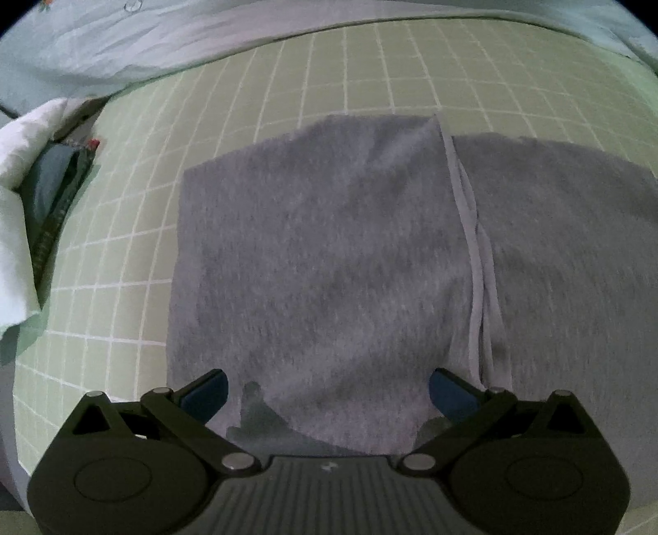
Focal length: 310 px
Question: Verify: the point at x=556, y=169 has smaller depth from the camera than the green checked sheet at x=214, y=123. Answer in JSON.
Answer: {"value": true}

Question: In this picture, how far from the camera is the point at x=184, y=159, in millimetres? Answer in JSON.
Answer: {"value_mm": 242}

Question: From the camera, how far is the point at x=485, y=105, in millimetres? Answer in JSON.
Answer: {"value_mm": 205}

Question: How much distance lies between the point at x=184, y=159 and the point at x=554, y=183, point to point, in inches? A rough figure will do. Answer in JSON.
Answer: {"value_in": 12}

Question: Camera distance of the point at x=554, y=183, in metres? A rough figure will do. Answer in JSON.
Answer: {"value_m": 0.17}

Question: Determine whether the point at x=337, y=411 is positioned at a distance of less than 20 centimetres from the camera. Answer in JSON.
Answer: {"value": true}

